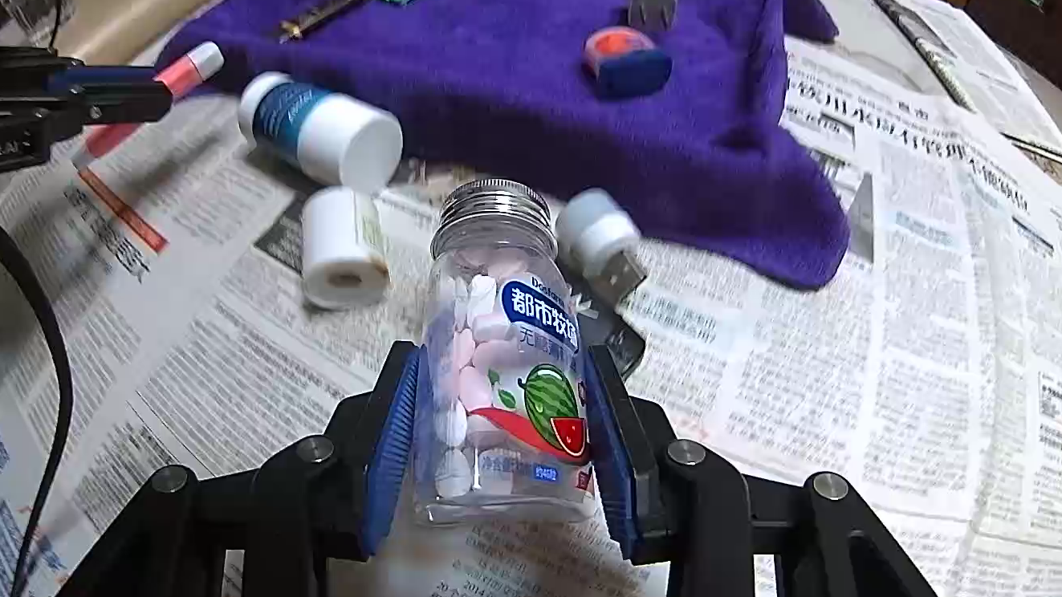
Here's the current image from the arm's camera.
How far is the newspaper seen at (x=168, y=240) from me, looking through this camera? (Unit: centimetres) The camera sees the newspaper seen at (x=168, y=240) at a depth of 19.0 centimetres.
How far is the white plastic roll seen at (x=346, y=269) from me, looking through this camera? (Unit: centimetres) The camera sees the white plastic roll seen at (x=346, y=269) at a depth of 15.1 centimetres.
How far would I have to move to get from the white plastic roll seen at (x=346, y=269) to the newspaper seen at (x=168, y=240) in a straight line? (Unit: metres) The vector from the white plastic roll seen at (x=346, y=269) to the newspaper seen at (x=168, y=240) has a length of 0.111 metres.
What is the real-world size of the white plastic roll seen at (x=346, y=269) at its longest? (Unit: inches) The maximum extent of the white plastic roll seen at (x=346, y=269) is roughly 1.6 inches.
